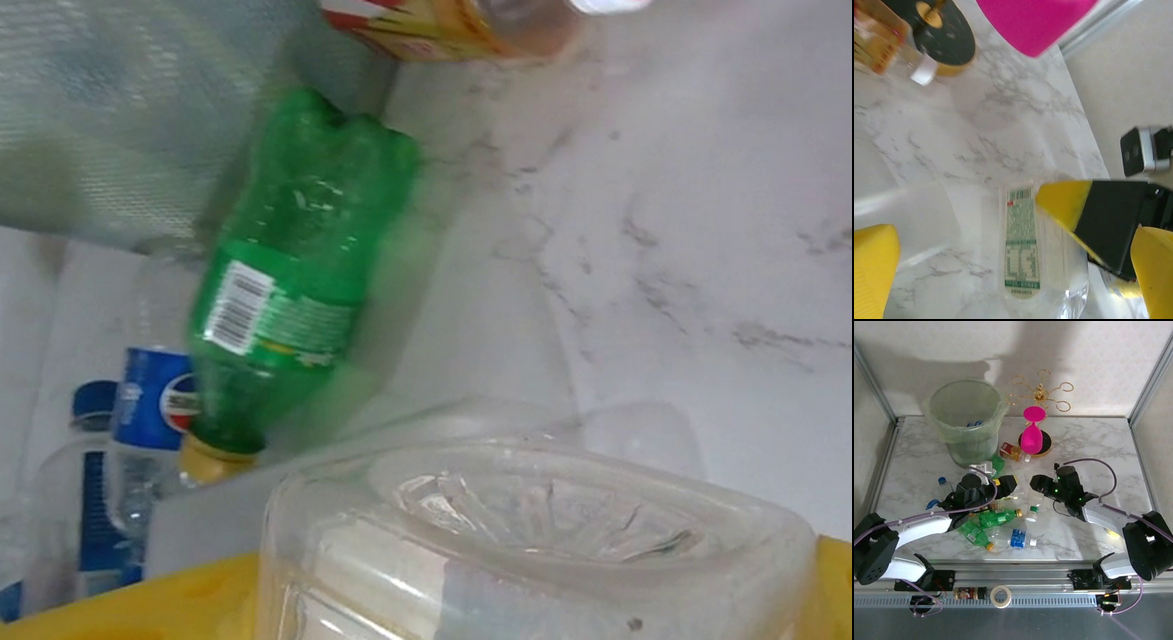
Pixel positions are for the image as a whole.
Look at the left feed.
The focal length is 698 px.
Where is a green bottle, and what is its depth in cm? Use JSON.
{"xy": [290, 282], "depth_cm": 25.3}
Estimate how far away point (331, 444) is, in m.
0.292
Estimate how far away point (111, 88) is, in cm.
24.8
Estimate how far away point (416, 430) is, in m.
0.257
